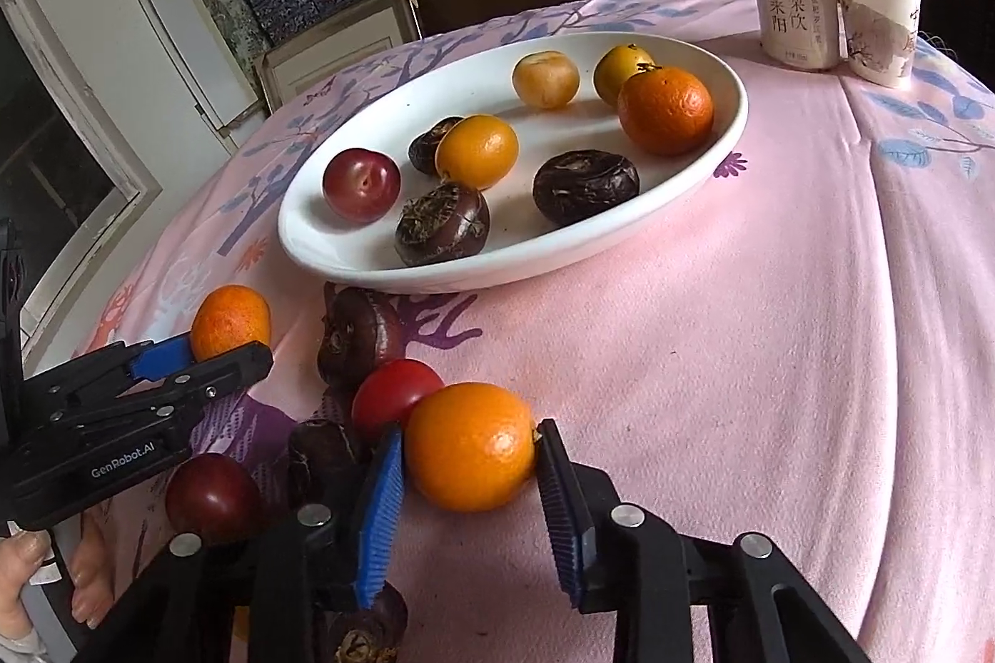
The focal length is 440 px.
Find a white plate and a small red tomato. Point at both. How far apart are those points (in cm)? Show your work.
White plate: pixel (523, 246), depth ≈ 12.8 cm
Small red tomato: pixel (388, 395), depth ≈ 13.4 cm
Difference across the image ≈ 6.1 cm
Depth difference = 13.4 - 12.8 = 0.6 cm
Distance = sqrt(difference across the image^2 + depth difference^2) = sqrt(6.1^2 + 0.6^2) = 6.1 cm
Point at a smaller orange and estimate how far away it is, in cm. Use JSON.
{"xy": [233, 317], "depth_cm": 18.7}
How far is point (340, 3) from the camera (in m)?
1.103
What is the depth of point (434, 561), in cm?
11.7
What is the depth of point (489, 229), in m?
0.178
